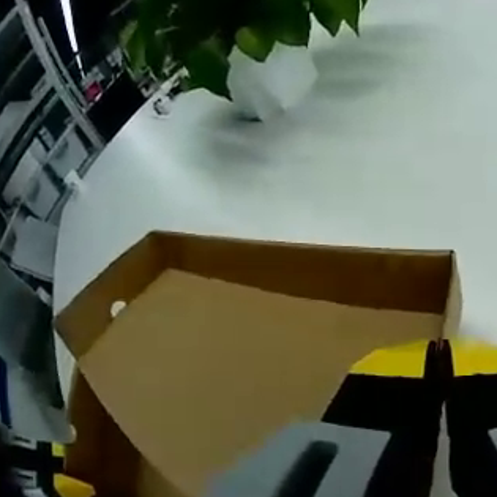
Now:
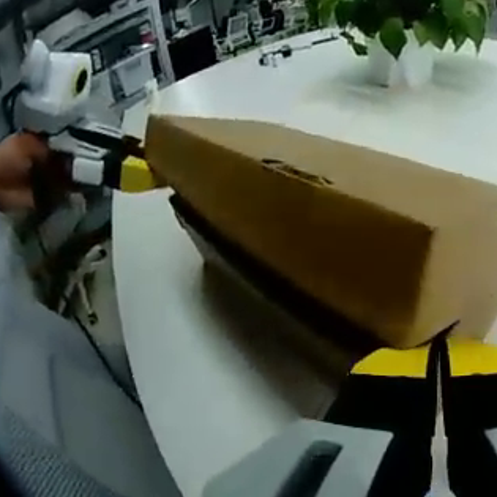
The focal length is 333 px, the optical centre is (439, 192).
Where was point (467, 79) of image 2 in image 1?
[369, 64]
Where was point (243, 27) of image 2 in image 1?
hidden
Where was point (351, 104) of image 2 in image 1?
[216, 172]
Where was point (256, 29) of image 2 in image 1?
hidden
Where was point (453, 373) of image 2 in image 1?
on the gripper
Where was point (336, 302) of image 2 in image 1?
moved
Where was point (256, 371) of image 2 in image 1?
out of view
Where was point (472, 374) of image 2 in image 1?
on the gripper
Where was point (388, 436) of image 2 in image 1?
on the gripper
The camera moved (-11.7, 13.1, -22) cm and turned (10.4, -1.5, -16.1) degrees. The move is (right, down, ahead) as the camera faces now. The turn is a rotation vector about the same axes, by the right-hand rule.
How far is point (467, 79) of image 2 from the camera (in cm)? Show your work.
Match in image 1: (369, 64)
Lens distortion: too large to triangulate
Depth ≈ 71.1 cm
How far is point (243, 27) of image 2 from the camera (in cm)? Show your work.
Match in image 1: hidden, so can't triangulate
Depth ≈ 422.0 cm
